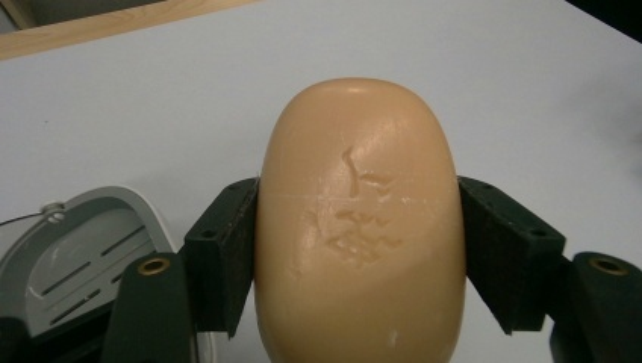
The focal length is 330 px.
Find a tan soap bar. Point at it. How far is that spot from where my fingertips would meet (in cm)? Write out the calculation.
Where the fingertips would meet: at (349, 203), depth ≈ 11.4 cm
Tan soap bar: at (359, 260), depth ≈ 7.2 cm
Forward = object depth − fingertip depth = 7.2 − 11.4 = -4.2 cm
Right of the fingertips ≈ -0.1 cm
Down from the fingertips ≈ 1.0 cm
Distance = √(forward² + right² + down²) = √((-4.2)² + (-0.1)² + 1.0²) = 4.3 cm
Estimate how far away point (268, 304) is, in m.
0.076
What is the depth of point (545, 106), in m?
0.315
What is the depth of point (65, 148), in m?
0.239
